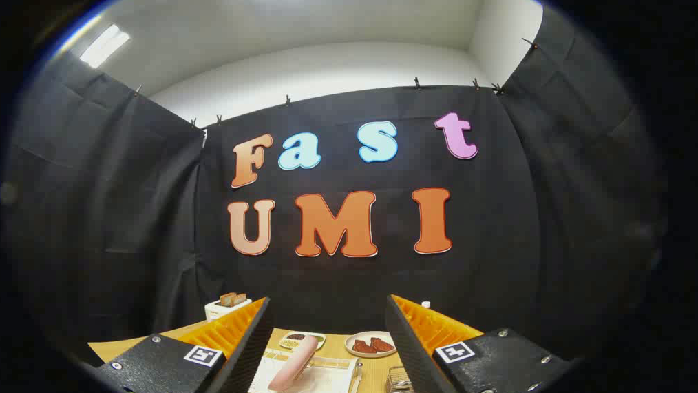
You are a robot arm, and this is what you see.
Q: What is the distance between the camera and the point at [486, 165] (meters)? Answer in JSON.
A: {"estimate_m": 0.879}
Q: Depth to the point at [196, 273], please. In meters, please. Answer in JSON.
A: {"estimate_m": 0.940}
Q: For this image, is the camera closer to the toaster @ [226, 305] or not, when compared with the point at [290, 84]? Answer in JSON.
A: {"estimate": true}
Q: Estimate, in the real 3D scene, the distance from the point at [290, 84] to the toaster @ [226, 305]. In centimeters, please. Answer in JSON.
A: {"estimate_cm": 154.1}
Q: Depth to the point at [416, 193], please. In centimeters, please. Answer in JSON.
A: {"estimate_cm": 90.9}
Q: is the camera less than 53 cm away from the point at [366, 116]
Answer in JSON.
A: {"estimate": false}
